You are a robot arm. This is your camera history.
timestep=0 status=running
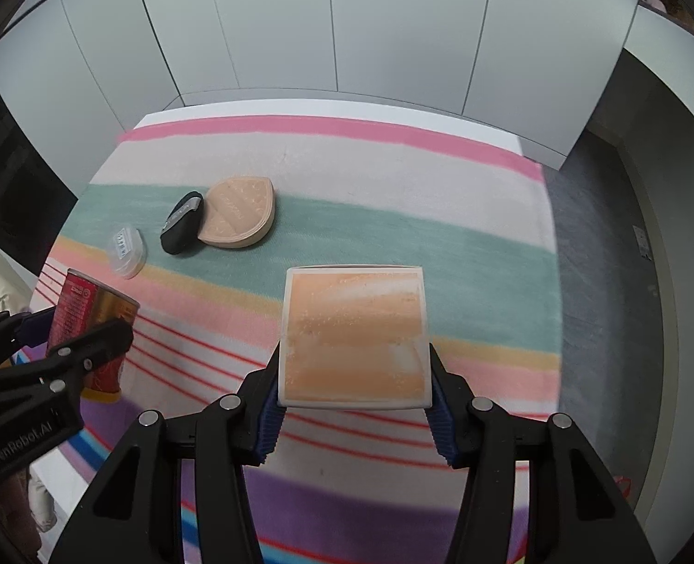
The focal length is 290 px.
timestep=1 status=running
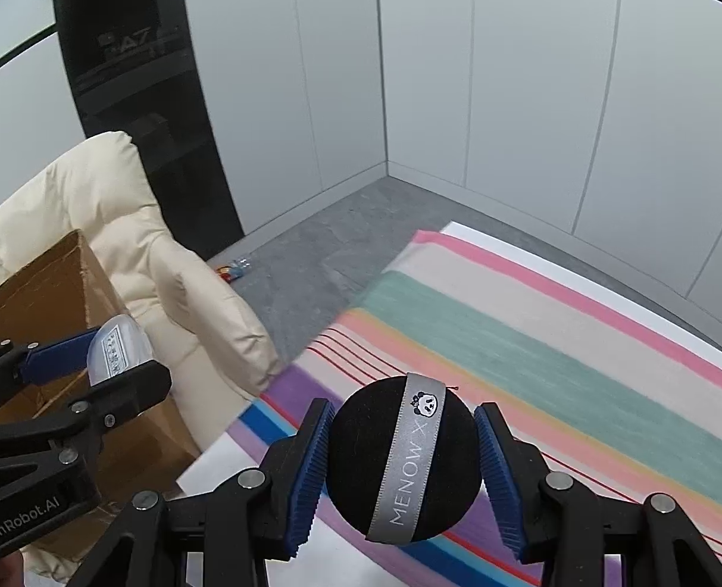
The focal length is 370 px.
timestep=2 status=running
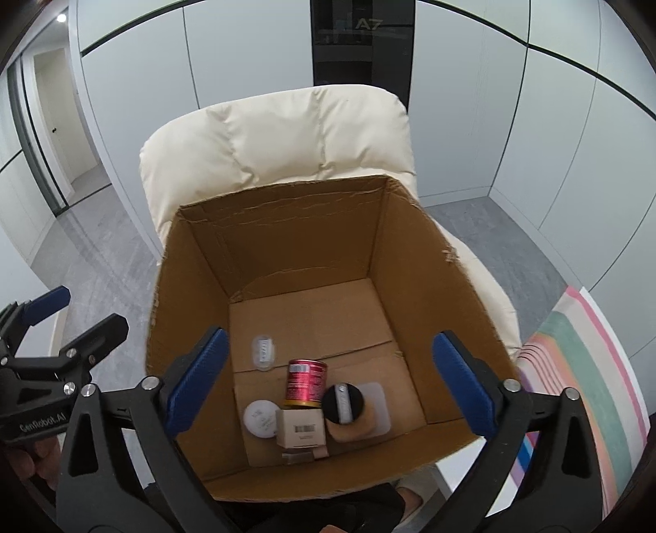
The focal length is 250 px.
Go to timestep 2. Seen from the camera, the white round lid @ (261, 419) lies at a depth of 28.2 cm.
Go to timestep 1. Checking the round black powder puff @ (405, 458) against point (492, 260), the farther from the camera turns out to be point (492, 260).
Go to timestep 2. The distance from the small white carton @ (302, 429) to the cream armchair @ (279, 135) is 45.1 cm.
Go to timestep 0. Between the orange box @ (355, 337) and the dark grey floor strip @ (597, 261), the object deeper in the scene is the dark grey floor strip.
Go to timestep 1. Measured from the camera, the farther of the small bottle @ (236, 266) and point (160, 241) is the small bottle @ (236, 266).
